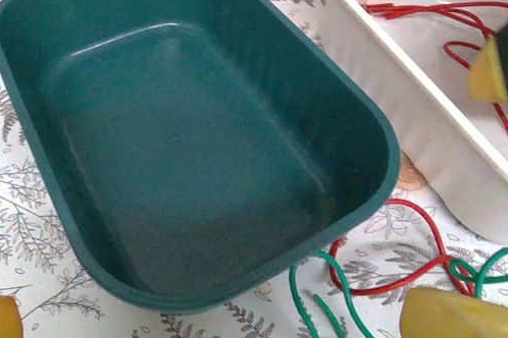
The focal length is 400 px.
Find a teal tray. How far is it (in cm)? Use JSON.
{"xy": [206, 151], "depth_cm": 26.3}
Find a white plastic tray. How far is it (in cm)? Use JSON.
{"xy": [451, 135], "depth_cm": 20.9}
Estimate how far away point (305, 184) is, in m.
0.25
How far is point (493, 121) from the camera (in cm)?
27.9
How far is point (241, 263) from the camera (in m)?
0.22
